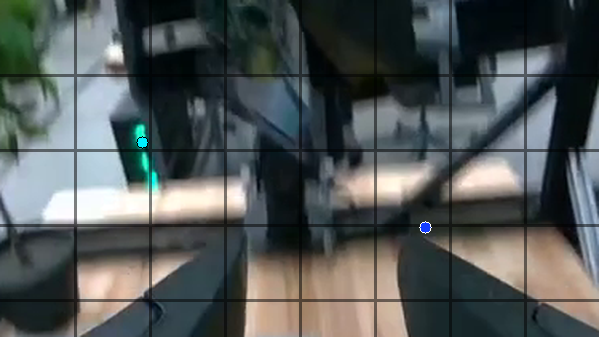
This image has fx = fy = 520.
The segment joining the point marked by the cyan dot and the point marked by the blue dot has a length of 1.605 m.
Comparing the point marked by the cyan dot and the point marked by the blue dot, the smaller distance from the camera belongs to the point marked by the blue dot.
